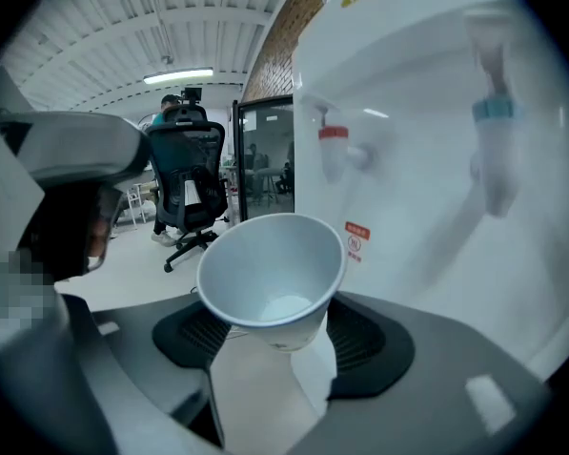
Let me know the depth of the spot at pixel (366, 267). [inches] 5.3
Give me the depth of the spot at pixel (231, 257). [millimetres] 89
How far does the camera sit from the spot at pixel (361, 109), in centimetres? 8.6
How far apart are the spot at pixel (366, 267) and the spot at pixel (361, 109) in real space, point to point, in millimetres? 144
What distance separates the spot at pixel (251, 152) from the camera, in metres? 0.684
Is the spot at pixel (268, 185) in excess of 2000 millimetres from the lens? No
